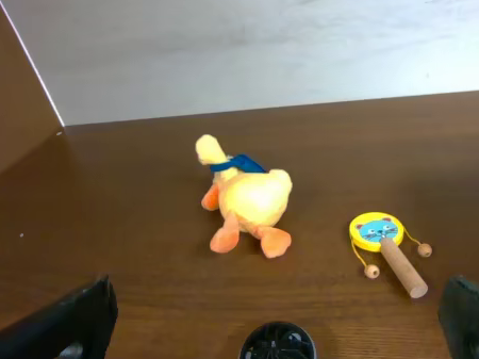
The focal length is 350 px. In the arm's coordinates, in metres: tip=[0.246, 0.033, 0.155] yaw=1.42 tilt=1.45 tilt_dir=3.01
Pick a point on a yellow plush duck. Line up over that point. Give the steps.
Yellow plush duck: pixel (249, 194)
Where the gripper would land: below the picture
Gap right in the picture ≈ -0.045 m
Gap up in the picture ≈ 0.209 m
Picture right, in the arm's axes = (cos(yaw), sin(yaw)) = (cos(1.42), sin(1.42)) = (0.150, 0.989)
Picture up, in the arm's axes = (-sin(yaw), cos(yaw)) = (-0.989, 0.150)
Move = gap right × picture right + gap up × picture up = -0.045 × (0.150, 0.989) + 0.209 × (-0.989, 0.150) = (-0.213, -0.013) m
Goal = tip + move = (0.246, 0.033) + (-0.213, -0.013) = (0.033, 0.020) m
Distance to move = √((-0.213)² + (-0.013)²) = 0.213 m
Lined up to begin with (within 0.02 m)? 0.213 ≥ 0.02, so no
